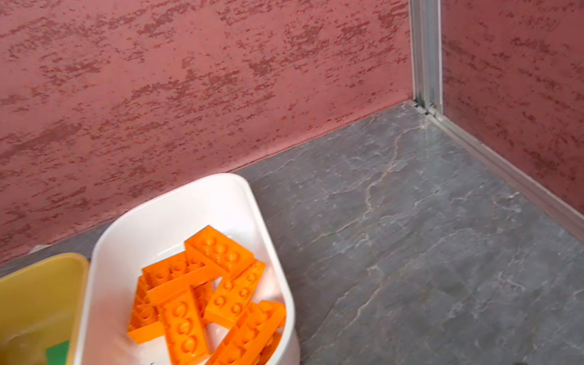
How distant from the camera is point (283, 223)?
42.9cm

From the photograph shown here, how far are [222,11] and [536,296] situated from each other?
1.451 feet

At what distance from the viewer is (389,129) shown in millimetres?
512

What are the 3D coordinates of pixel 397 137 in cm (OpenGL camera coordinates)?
(14.8, 5.8, -49.1)

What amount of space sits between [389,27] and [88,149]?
451 millimetres

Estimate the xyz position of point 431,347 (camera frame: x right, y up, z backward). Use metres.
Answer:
(0.111, -0.122, -0.277)

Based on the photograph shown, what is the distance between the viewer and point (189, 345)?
0.323m

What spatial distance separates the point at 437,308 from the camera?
11.72 inches

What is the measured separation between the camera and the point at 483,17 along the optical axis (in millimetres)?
422

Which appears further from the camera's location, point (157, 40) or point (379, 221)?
point (157, 40)

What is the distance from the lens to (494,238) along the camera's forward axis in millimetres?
329

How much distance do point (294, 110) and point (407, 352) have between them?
369 millimetres

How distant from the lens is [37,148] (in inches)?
19.30

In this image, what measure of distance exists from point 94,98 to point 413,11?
1.461ft

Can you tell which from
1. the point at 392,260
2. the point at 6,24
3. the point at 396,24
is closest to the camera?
the point at 392,260

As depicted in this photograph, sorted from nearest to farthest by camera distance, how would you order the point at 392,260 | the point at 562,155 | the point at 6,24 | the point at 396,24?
the point at 392,260 → the point at 562,155 → the point at 6,24 → the point at 396,24

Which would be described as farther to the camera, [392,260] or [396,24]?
[396,24]

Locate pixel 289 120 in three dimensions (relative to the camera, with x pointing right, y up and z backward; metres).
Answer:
(-0.002, 0.090, -0.562)

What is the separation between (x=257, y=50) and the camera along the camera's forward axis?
0.496m

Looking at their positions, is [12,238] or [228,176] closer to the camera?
[228,176]

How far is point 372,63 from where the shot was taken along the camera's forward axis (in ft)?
1.805

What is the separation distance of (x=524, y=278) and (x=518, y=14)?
262 millimetres

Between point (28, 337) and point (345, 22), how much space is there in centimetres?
51.4
